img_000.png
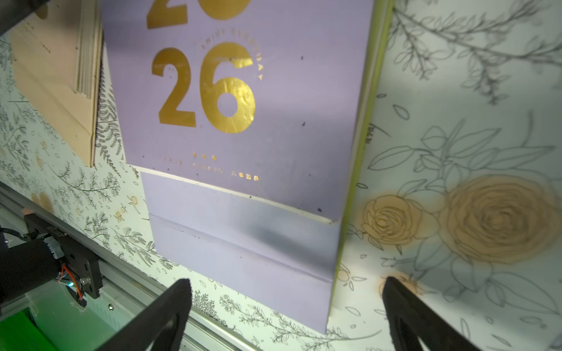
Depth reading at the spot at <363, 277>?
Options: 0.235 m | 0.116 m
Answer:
0.116 m
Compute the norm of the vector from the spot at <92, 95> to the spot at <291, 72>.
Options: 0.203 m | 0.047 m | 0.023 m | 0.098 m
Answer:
0.203 m
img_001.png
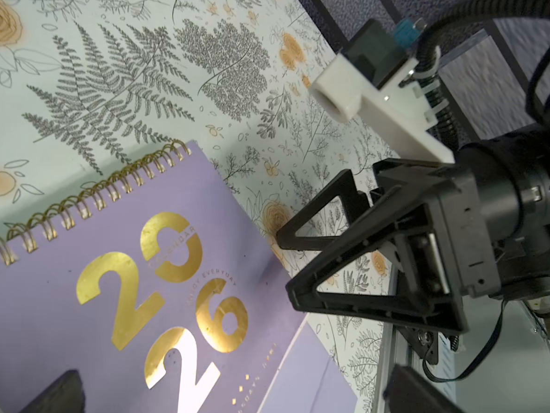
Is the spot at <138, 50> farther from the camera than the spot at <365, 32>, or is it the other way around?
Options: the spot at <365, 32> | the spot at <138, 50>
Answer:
the spot at <138, 50>
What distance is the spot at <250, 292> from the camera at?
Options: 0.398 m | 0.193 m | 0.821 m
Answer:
0.193 m
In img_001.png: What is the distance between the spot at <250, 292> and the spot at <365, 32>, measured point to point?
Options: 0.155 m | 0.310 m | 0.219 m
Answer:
0.155 m
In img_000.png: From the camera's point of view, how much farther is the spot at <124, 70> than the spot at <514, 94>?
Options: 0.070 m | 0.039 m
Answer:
0.039 m
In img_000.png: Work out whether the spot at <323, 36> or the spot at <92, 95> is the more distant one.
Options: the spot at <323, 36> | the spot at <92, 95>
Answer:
the spot at <92, 95>
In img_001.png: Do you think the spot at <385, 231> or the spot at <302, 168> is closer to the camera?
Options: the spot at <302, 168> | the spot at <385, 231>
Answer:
the spot at <385, 231>
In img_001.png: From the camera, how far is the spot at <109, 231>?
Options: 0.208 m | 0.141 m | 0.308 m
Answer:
0.141 m
